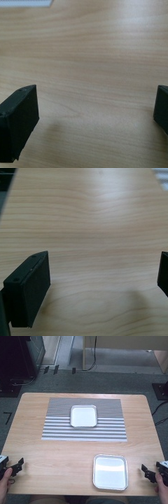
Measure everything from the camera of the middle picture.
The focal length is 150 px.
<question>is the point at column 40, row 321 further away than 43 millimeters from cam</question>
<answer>Yes.</answer>
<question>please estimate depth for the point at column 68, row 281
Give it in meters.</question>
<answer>It's roughly 0.118 meters from the lens.</answer>
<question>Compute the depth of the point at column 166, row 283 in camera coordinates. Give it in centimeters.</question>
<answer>Roughly 8.8 centimeters.</answer>
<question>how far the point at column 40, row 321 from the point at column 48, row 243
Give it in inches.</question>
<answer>~2.5 inches</answer>
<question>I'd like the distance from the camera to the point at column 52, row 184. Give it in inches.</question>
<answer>Looks like 7.1 inches.</answer>
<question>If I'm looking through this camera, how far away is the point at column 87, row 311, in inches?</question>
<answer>Roughly 4.2 inches.</answer>
